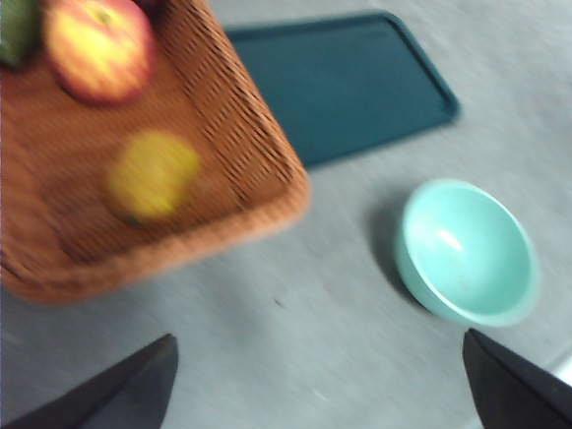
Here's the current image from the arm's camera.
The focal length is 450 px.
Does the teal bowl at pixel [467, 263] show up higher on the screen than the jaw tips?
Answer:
yes
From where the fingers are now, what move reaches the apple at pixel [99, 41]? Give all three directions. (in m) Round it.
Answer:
left by 0.15m / up by 0.09m / forward by 0.22m
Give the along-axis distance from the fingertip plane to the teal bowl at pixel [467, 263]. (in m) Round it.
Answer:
approx. 0.27m
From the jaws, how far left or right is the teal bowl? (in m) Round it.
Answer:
right by 0.13m
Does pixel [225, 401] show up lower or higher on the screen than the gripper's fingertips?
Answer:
lower
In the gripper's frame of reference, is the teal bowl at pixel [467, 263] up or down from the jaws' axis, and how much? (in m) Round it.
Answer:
down by 0.10m
